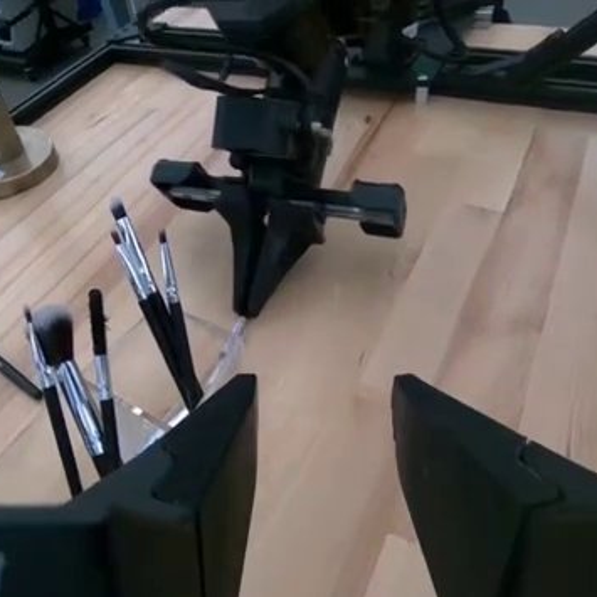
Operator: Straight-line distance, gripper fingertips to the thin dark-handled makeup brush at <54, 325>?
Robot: 172 millimeters
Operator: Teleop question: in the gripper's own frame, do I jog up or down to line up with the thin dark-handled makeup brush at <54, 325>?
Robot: down
